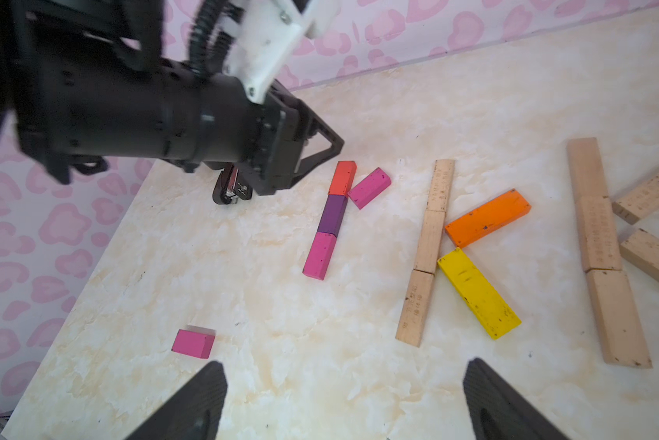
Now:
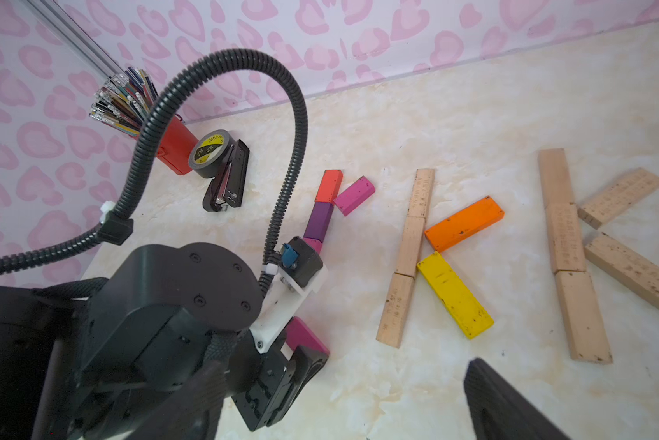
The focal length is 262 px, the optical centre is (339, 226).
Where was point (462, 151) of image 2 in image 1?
[484, 141]
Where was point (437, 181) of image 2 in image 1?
[457, 173]
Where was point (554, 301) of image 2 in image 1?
[586, 300]
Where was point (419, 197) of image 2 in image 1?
[439, 190]
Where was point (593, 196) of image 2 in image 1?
[629, 189]
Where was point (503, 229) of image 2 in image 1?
[530, 224]
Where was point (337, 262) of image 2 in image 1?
[353, 257]
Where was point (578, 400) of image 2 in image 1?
[612, 405]
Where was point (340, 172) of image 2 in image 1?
[354, 163]
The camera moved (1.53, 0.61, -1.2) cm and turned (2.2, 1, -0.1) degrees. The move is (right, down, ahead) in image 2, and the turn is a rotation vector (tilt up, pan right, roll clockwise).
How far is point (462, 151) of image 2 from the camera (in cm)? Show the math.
Match in image 1: (484, 141)
Lens distortion: small
With the camera's turn undone = (484, 141) rotated by (-2.2, -1, 0.1) degrees = (477, 153)
Parallax in x = 477 - 462 = 15 px
Pixels from centre = 477 - 339 = 138 px
Depth = (focal length * move right - pixels from centre * move ahead) / parallax = (262 * 1.53 - 138 * (-1.2)) / 15 = (400.86 - (-165.6)) / 15 = 566.46 / 15 = 37.8 cm
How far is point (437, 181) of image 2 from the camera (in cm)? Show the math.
Match in image 1: (457, 173)
Lens distortion: small
With the camera's turn undone = (457, 173) rotated by (-2.2, -1, 0.1) degrees = (451, 184)
Parallax in x = 451 - 437 = 14 px
Pixels from centre = 451 - 339 = 112 px
Depth = (focal length * move right - pixels from centre * move ahead) / parallax = (262 * 1.53 - 112 * (-1.2)) / 14 = (400.86 - (-134.4)) / 14 = 535.26 / 14 = 38.2 cm
